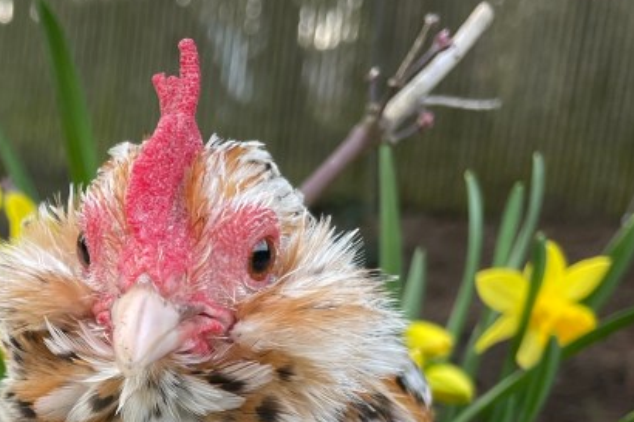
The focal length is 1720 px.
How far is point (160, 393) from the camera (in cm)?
27.3
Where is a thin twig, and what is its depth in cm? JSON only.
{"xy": [404, 99], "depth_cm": 39.7}
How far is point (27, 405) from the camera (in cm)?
29.5
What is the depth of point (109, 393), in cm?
27.7
